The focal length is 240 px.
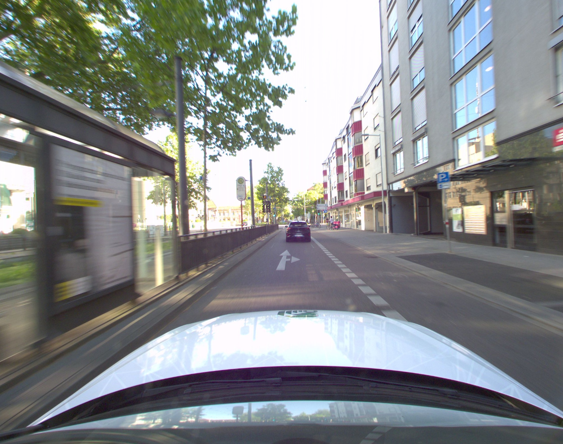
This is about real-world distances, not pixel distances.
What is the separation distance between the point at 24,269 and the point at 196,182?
28004mm

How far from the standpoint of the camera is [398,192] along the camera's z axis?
20504 millimetres

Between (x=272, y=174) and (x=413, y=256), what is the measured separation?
27.4m

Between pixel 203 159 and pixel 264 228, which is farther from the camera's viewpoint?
pixel 264 228

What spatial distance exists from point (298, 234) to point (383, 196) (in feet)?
34.7

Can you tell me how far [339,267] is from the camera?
24.9 ft

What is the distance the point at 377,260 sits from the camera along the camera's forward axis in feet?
28.7

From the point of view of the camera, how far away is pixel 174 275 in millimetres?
5361

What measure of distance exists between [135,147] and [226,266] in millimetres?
4130

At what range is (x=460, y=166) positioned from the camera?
11.9 meters

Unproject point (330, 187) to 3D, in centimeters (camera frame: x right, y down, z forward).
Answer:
(1072, -737, 5178)

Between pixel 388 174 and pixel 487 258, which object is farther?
pixel 388 174

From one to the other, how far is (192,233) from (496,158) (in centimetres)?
1198

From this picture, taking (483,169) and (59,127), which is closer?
(59,127)

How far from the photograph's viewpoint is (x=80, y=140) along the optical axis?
310 centimetres

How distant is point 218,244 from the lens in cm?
822

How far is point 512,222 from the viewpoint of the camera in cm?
1096

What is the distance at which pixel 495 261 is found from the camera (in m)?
7.04

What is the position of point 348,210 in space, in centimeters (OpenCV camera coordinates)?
(1026, -172, 3653)

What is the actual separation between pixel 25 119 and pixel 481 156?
46.1ft

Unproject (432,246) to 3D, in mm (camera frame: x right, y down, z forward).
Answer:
(7040, 1133, 11010)

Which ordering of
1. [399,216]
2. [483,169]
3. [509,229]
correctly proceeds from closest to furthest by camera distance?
[483,169] → [509,229] → [399,216]

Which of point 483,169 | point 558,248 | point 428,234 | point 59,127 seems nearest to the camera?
point 59,127
